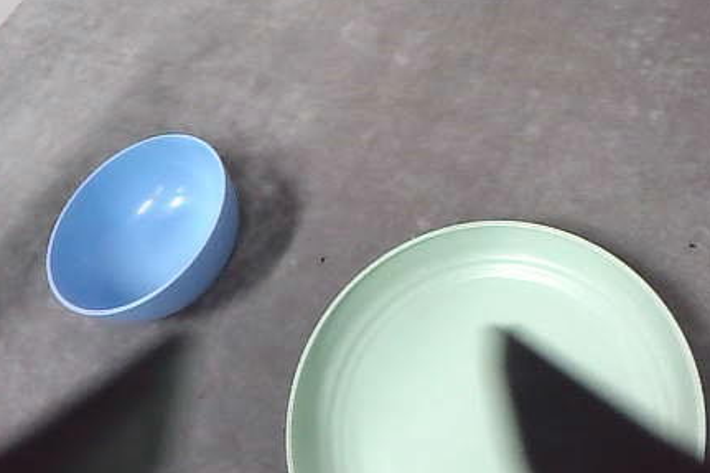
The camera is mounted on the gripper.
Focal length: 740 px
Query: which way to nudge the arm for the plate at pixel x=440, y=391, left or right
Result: Right.
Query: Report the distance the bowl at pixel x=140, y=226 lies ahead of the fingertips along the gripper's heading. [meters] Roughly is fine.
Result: About 0.37 meters.
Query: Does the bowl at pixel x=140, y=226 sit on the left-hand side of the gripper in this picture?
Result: Yes.
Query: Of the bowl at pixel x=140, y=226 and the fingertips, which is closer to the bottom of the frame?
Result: The fingertips.
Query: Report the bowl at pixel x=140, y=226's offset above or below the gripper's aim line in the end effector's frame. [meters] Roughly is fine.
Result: Down by 0.15 meters.
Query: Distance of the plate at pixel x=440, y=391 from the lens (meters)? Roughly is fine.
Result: About 0.38 meters.
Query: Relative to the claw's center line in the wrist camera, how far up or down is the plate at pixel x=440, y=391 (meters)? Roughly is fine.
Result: Down by 0.17 meters.
